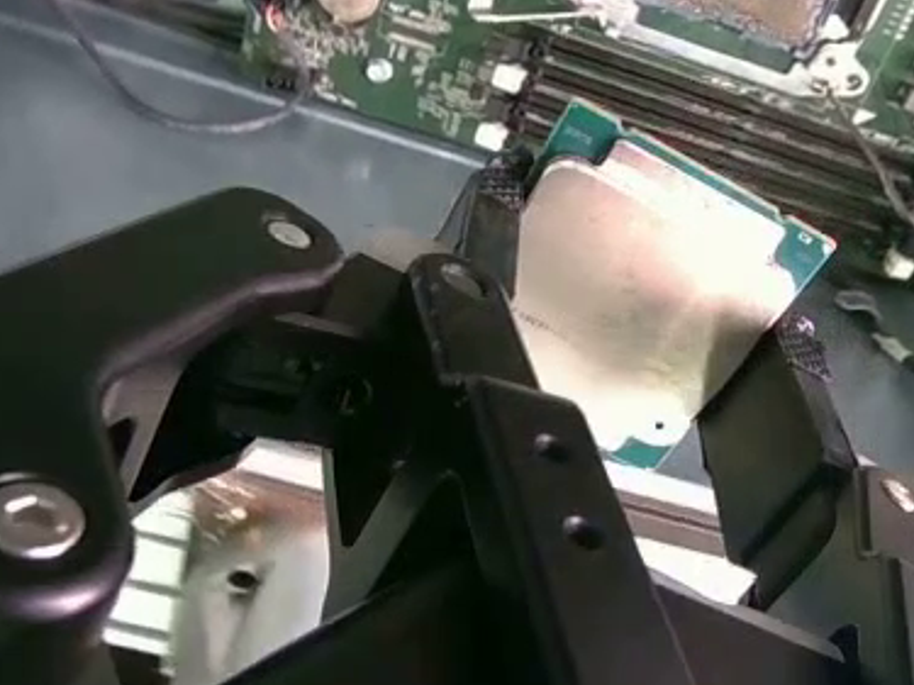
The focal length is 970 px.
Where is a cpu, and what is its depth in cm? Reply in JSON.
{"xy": [630, 340], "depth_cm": 15.0}
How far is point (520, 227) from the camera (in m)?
0.14
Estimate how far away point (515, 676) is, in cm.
6.9
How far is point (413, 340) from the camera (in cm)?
10.6
